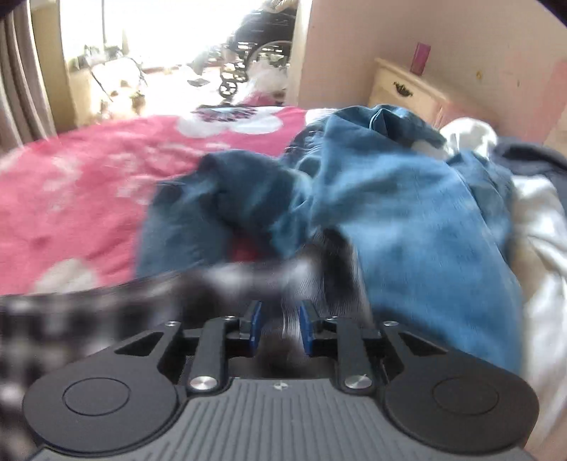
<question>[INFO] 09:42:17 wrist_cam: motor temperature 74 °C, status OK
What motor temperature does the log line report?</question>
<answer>The log line reports a motor temperature of 74 °C.</answer>
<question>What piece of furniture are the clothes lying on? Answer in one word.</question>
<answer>Bed</answer>
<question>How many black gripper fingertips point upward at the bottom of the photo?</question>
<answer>Two fingertips</answer>
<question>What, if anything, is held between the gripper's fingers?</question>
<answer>The gripper appears to be holding a piece of dark cloth.</answer>
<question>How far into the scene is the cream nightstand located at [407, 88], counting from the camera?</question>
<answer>0.879 m</answer>
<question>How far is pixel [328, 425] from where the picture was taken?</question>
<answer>0.044 m</answer>
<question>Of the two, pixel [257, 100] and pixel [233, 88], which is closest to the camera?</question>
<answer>pixel [257, 100]</answer>
